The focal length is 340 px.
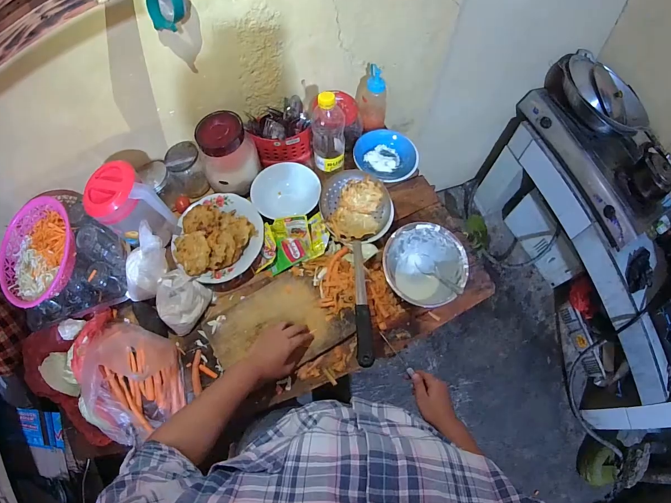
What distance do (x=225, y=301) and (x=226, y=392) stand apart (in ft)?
0.850

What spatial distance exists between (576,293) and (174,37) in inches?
75.78

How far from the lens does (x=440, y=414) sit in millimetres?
529

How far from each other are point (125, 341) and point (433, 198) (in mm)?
795

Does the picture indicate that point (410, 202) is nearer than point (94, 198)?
No

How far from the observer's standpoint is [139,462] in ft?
0.935

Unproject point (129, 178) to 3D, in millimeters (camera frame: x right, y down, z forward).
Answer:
(-394, -135, 561)

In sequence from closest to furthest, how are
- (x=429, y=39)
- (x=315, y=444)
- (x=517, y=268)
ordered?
(x=315, y=444) < (x=429, y=39) < (x=517, y=268)

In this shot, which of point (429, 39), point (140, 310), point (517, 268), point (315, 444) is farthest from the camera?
point (517, 268)

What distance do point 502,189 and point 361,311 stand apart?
1352 mm

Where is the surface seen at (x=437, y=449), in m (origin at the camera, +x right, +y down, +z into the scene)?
(0.097, 0.190, 0.277)

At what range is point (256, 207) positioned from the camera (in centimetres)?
73.6

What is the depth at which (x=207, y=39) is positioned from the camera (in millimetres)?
517

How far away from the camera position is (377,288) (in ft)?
2.354

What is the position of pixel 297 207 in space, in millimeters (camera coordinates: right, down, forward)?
(-93, -105, 823)

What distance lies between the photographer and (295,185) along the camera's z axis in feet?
2.659

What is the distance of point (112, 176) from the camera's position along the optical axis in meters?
0.559

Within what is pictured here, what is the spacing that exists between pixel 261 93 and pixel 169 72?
0.226 metres

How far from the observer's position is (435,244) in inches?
28.68

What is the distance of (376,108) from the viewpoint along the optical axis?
796 millimetres

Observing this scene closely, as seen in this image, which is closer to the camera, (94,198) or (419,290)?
(94,198)

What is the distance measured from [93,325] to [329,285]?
51.9cm

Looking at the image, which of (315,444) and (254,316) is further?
(254,316)
